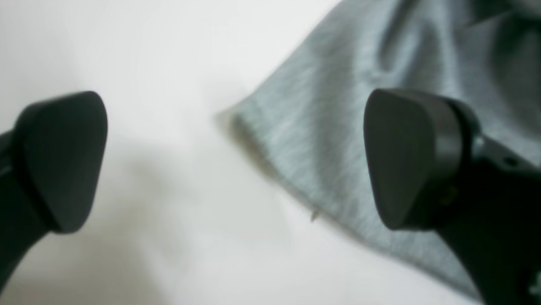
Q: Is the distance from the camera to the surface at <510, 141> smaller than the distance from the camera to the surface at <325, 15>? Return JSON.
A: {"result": true}
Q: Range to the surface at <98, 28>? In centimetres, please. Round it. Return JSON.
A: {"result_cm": 26}
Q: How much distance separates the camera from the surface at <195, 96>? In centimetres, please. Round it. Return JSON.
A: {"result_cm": 23}
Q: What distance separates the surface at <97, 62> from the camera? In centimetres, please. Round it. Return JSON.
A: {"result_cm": 25}
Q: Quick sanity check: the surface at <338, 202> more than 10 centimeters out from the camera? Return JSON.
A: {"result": true}
